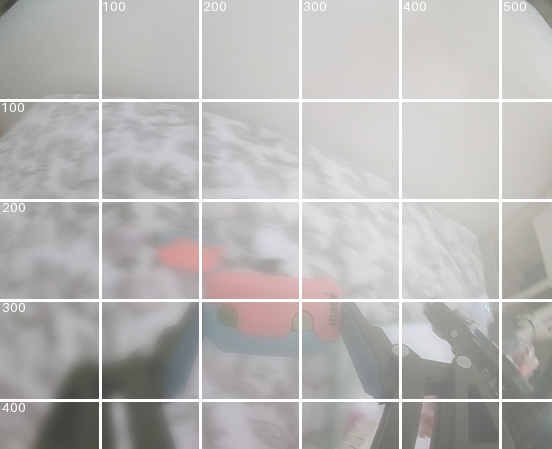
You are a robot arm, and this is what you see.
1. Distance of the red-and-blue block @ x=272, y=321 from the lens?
0.105 m
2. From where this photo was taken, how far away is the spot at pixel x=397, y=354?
0.068 m
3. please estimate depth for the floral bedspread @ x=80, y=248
0.215 m
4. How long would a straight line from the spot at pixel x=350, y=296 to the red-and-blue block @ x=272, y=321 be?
0.202 m
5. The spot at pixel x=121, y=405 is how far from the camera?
0.148 m
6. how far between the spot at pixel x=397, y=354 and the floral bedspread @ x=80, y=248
0.320 m
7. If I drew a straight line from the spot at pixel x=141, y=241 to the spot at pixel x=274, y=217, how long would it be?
0.170 m
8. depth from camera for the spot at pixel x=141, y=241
0.244 m
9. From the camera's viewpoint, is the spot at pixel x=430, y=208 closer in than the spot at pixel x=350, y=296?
no
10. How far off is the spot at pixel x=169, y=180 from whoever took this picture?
0.298 m
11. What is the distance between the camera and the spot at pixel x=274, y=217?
0.308 m
